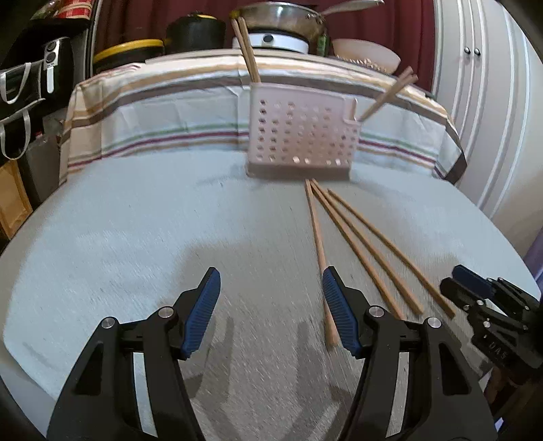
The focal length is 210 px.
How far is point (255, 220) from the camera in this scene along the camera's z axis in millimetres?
237

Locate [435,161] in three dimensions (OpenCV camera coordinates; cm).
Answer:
(50.9, -17.9, 48.5)

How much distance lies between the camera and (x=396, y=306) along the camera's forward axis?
14.9 cm

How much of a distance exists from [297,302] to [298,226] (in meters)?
0.10

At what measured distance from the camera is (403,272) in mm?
186

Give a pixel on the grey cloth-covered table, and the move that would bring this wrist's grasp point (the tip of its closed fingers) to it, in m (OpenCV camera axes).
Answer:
[135,237], offset (-0.148, -0.015, 0.064)

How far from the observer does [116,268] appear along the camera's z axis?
158 mm

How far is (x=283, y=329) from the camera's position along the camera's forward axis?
0.14 meters

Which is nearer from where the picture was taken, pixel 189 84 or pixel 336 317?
pixel 336 317

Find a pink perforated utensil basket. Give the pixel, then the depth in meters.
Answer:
[302, 135], 0.296 meters

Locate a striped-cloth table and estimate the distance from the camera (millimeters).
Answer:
(163,111), 437 millimeters

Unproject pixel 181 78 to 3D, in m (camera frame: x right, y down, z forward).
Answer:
(-0.219, -0.343, 0.390)

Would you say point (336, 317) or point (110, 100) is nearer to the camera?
point (336, 317)

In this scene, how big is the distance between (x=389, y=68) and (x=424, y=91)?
16.0cm

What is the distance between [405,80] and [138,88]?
1.952ft

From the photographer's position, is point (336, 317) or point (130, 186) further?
point (130, 186)

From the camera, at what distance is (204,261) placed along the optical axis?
0.598ft

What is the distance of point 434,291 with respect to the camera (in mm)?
161

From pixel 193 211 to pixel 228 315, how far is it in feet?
0.47

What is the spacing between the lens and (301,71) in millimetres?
400
